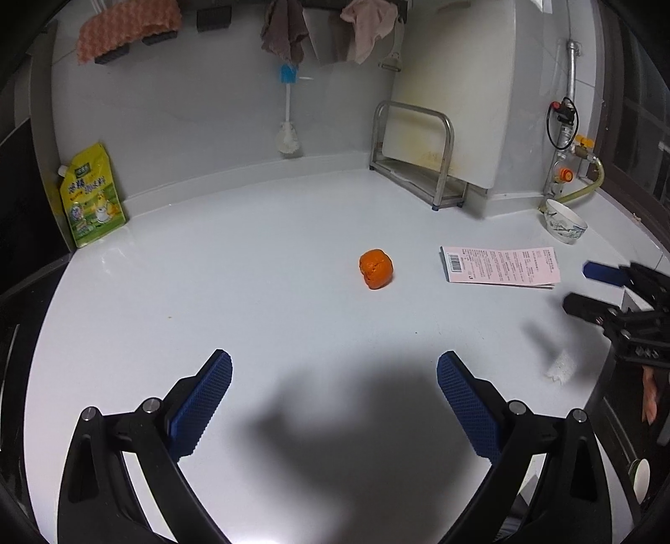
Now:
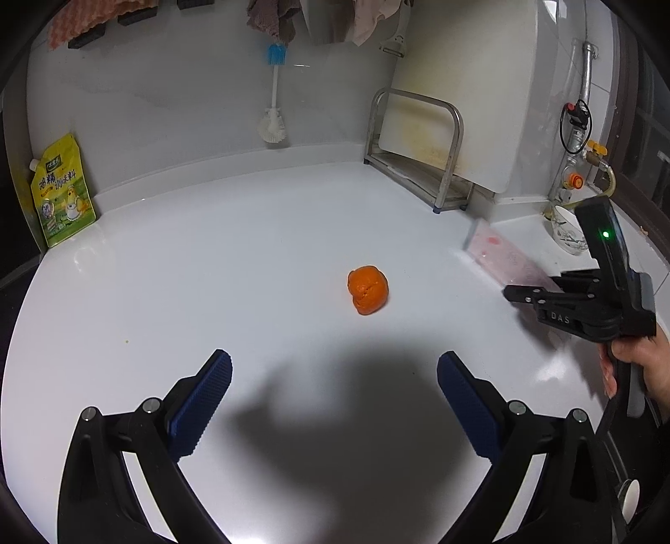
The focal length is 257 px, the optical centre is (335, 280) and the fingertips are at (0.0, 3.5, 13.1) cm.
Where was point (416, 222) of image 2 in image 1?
[417, 219]
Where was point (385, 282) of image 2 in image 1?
[390, 262]
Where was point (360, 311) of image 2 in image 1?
[370, 285]
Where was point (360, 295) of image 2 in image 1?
[370, 270]
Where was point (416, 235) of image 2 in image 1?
[417, 229]
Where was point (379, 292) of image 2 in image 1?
[385, 268]
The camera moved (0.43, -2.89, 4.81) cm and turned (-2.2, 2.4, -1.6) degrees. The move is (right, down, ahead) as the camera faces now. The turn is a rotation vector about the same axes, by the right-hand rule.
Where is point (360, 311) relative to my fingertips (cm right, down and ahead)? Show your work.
Same point in image 1: (370, 285)
Lens distortion: small
Corrected for the turn = (370, 285) rotated by (2.2, -2.4, 1.6) degrees = (359, 276)
Shift in y = 276 - 311 = -35 px
Pixels from centre = 276 - 280 = -4 px
Depth = (focal length * move down - pixels from centre * move ahead) / shift = (257 * (-2.89) - (-4) * 4.81) / (-35) = (-742.73 - (-19.24)) / (-35) = -723.49 / (-35) = 20.7 cm
Right of the camera = (x - centre x) * depth / focal length = (360 - 335) * 20.7 / 257 = 2.0 cm
Down from the camera = (y - centre y) * depth / focal length = (311 - 280) * 20.7 / 257 = 2.5 cm
From the fingertips = (right, down, depth) - fingertips = (2.0, 2.5, 20.7) - (0.0, 3.5, 13.1) = (2.0, -1.0, 7.6) cm
Between the fingers? no
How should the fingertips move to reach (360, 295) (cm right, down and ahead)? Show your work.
Same point in image 1: (370, 270)
Lens distortion: small
Corrected for the turn = (370, 270) rotated by (2.2, -2.4, 1.6) degrees = (360, 261)
Shift in y = 261 - 295 = -34 px
Pixels from centre = 261 - 280 = -19 px
Depth = (focal length * move down - pixels from centre * move ahead) / shift = (257 * (-2.89) - (-19) * 4.81) / (-34) = (-742.73 - (-91.39)) / (-34) = -651.34 / (-34) = 19.2 cm
Right of the camera = (x - centre x) * depth / focal length = (360 - 335) * 19.2 / 257 = 1.9 cm
Down from the camera = (y - centre y) * depth / focal length = (295 - 280) * 19.2 / 257 = 1.1 cm
From the fingertips = (right, down, depth) - fingertips = (1.9, 1.1, 19.2) - (0.0, 3.5, 13.1) = (1.9, -2.4, 6.1) cm
Between the fingers? no
